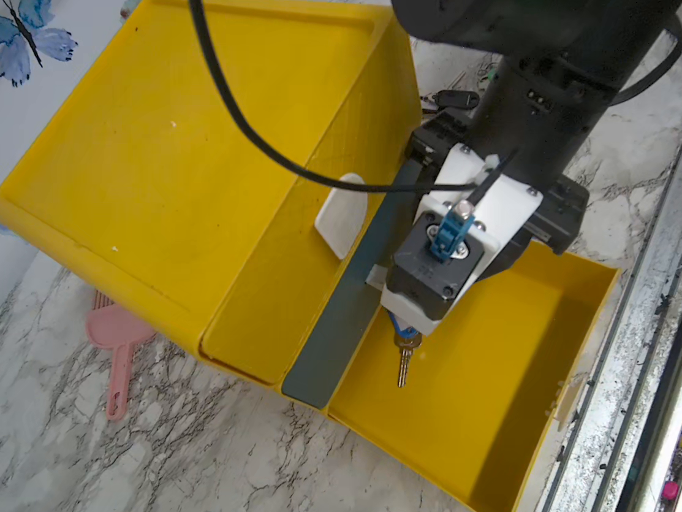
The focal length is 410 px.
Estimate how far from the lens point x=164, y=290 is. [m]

0.185 meters

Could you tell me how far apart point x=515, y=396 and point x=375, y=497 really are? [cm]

13.6 centimeters

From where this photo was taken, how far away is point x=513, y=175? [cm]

20.5 centimeters

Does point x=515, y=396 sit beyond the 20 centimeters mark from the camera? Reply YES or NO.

YES

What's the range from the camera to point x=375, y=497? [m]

0.316 meters

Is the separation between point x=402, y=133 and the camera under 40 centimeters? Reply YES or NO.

YES

